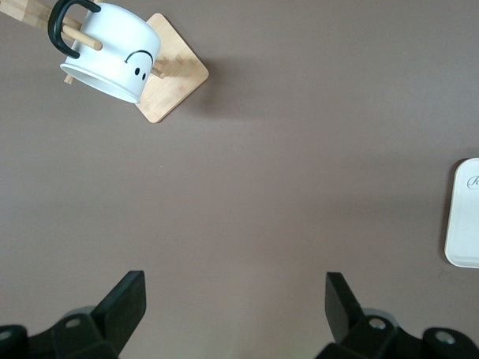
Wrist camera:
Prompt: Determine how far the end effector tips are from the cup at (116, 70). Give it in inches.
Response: Looks like 11.2 in.

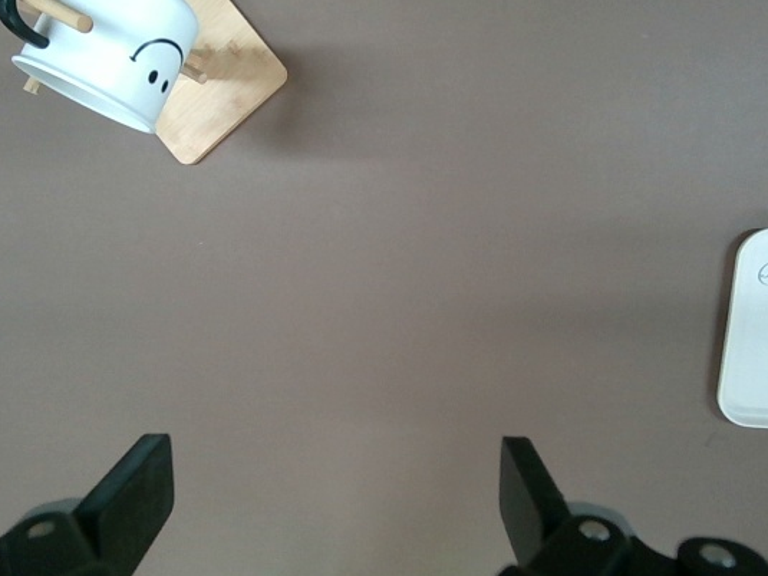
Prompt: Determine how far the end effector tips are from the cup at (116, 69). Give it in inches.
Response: Looks like 11.2 in.

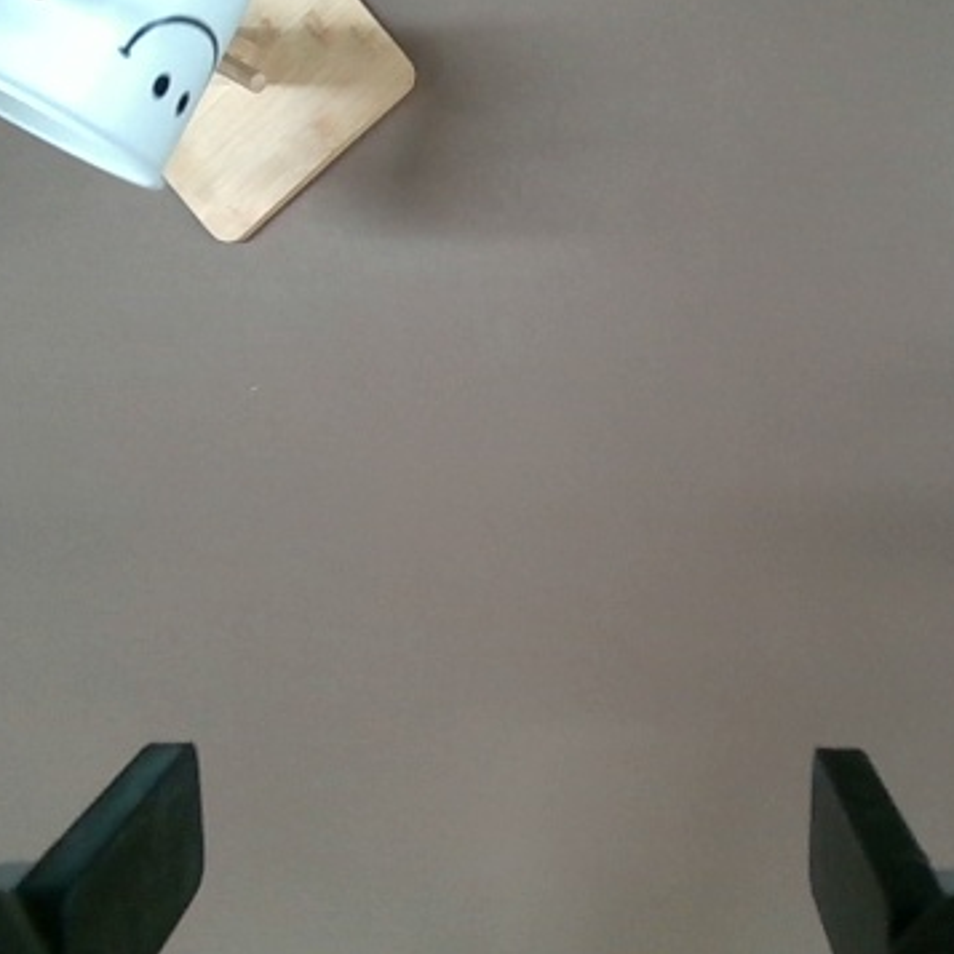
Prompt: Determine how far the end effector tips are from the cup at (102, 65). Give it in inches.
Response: Looks like 11.2 in.

